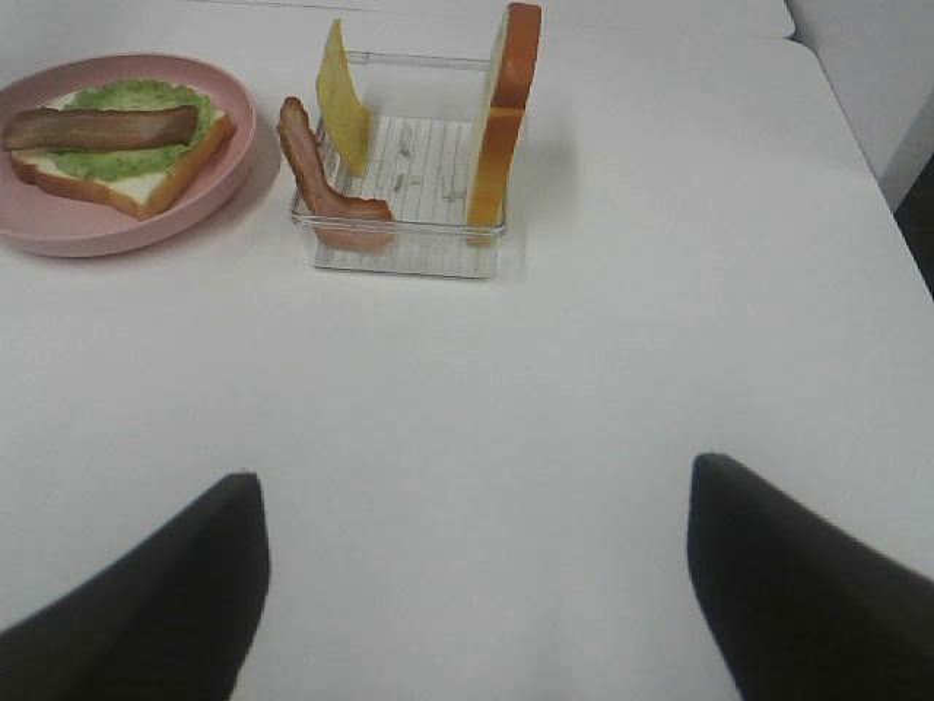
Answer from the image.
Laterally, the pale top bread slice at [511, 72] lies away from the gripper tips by 0.032 meters right.
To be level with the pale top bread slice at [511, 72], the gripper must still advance 0.330 meters.
